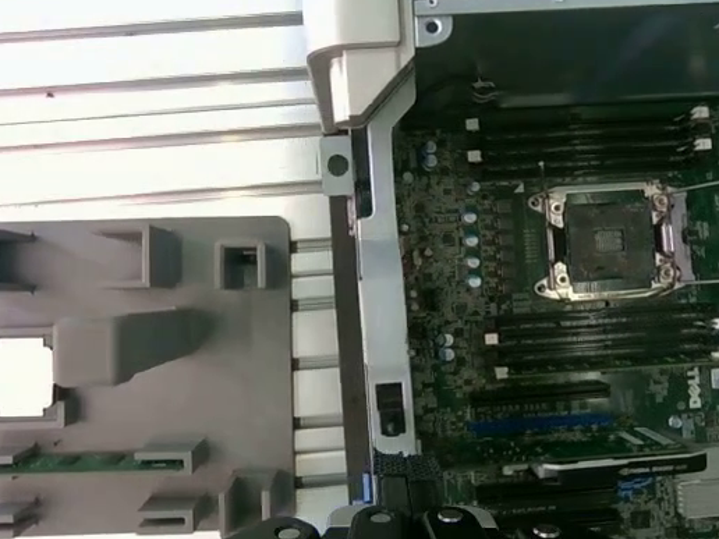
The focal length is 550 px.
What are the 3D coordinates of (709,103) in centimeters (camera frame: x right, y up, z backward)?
(23.6, 11.2, -36.3)

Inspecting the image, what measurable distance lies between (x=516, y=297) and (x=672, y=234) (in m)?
0.11

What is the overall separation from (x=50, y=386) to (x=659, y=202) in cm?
41.1

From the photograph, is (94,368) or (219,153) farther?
(219,153)

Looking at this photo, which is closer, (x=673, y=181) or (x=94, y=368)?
(x=94, y=368)

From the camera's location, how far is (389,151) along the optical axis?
22.5 centimetres

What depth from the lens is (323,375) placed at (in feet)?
1.23

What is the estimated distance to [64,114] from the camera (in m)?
0.38

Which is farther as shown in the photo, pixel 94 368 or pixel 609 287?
pixel 609 287

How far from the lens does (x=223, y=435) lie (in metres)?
0.37

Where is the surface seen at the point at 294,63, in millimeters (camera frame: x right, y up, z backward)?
(-45, 143, -382)

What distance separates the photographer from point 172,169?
14.93 inches

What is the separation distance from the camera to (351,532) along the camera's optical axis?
10.3cm

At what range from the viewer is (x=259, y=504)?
1.119ft

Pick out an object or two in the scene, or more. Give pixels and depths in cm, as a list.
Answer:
- tray (179, 344): 34.1 cm
- memory stick (82, 460): 35.7 cm
- cpu (20, 380): 35.2 cm

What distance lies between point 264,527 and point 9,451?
0.33 m

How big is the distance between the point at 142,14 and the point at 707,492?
493 millimetres

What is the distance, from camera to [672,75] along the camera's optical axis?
320mm
